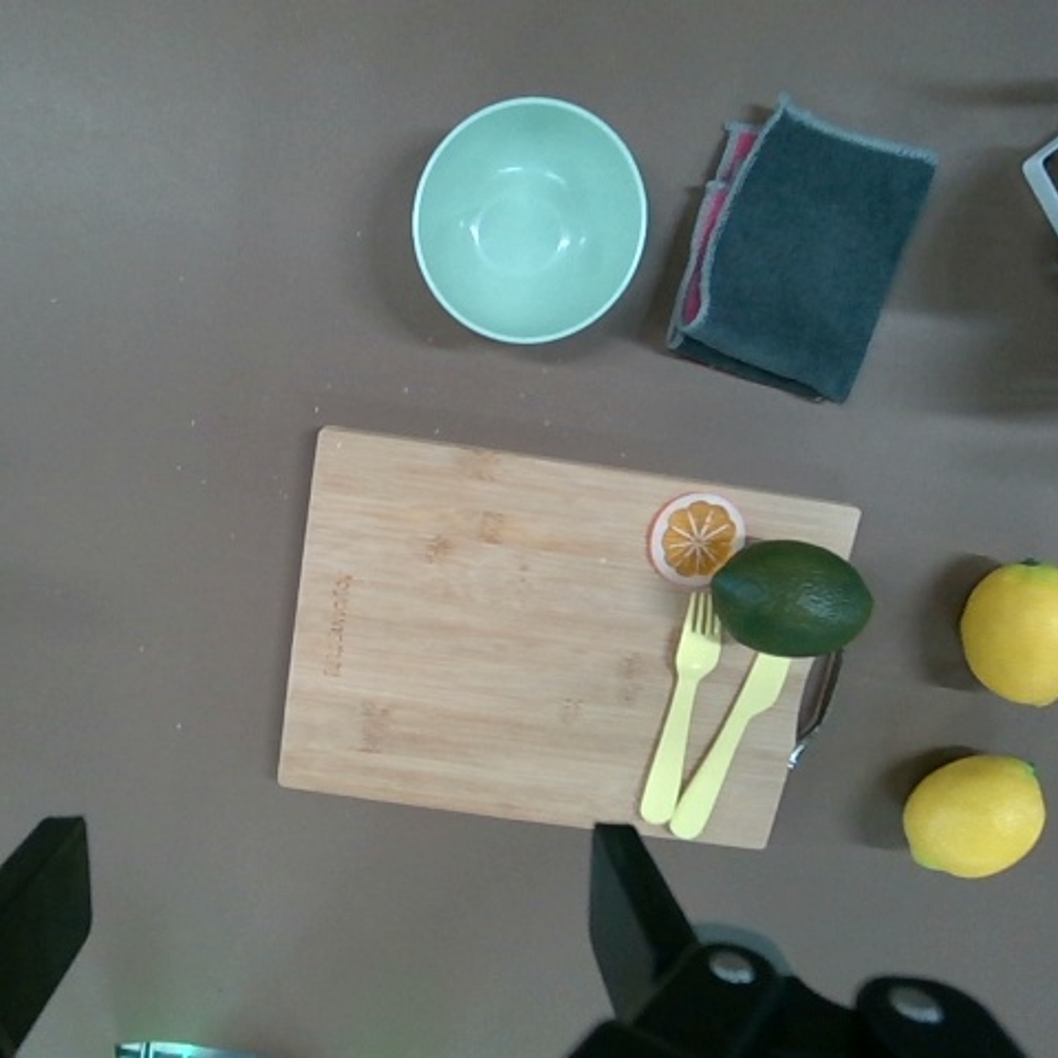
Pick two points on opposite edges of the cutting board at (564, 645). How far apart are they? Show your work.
Actual size ≈ 23.9 cm
Endpoints: (539, 821), (590, 465)
Size in pixels = √((590 - 539)² + (821 - 465)²) = 360 px
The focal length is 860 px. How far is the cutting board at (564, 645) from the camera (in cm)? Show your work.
Distance from the camera = focal length × actual size / size in pixels = 860 × 23.9 / 360 = 57.1 cm
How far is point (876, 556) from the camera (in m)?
0.53
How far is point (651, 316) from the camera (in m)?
0.50
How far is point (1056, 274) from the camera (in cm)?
48.7
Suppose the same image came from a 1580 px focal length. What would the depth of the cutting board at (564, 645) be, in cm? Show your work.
Distance from the camera = focal length × actual size / size in pixels = 1580 × 23.9 / 360 = 104.9 cm
